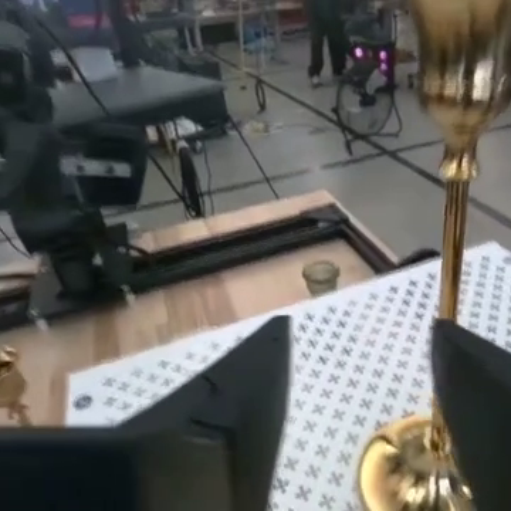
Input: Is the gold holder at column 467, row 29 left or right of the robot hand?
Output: right
